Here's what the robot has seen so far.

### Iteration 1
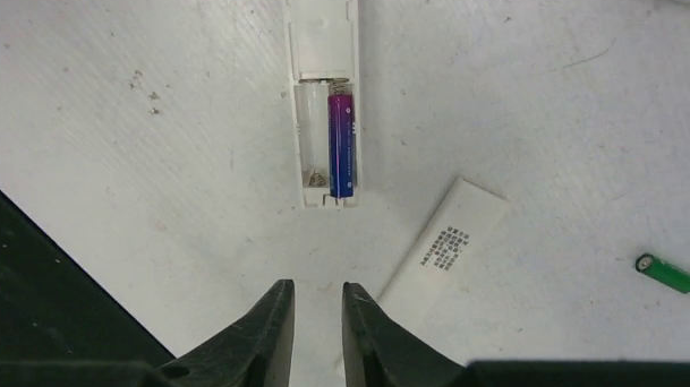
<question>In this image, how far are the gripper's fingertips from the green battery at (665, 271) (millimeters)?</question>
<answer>181</answer>
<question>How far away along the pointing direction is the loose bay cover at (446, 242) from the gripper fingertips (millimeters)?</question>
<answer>61</answer>

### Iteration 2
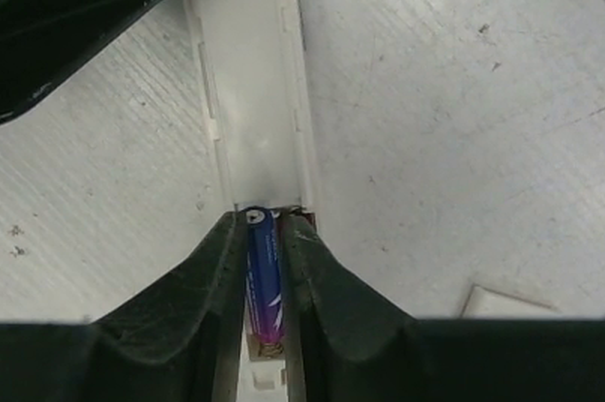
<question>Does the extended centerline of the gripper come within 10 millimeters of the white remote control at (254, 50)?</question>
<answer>no</answer>
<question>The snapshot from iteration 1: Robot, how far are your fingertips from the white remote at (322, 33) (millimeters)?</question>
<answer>98</answer>
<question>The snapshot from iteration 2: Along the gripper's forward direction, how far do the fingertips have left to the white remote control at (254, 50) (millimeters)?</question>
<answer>40</answer>

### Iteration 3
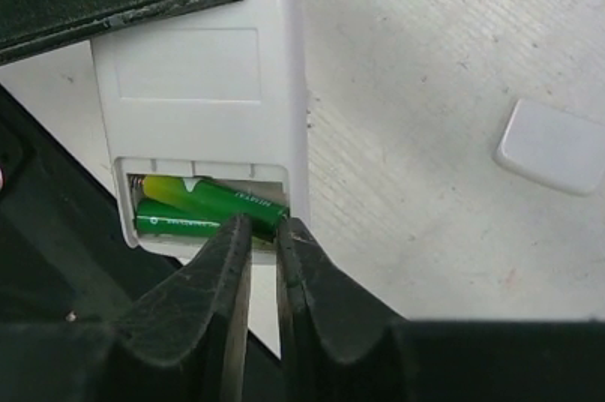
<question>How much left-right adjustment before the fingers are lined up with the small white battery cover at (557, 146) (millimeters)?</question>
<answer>141 to the right</answer>
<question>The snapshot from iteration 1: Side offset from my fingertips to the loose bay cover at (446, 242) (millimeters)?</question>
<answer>65 to the right</answer>
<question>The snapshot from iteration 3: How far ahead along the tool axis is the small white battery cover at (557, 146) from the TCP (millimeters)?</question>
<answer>105</answer>
